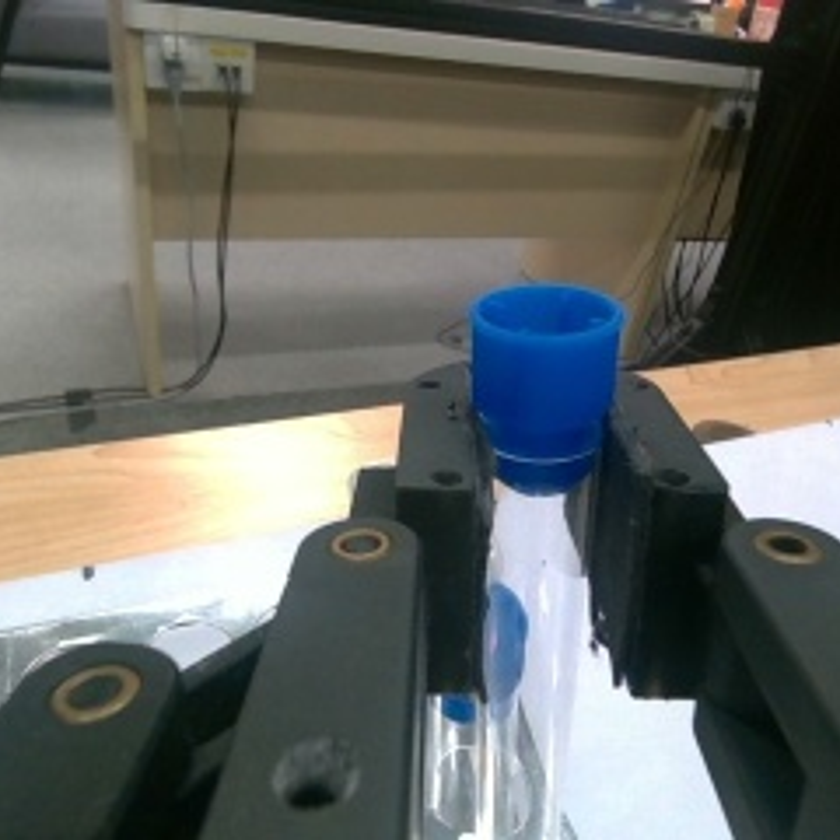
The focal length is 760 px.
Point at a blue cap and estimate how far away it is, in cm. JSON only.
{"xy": [537, 439], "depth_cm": 9.5}
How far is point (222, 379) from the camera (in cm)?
165.7
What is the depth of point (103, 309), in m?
1.842
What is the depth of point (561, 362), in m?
0.091
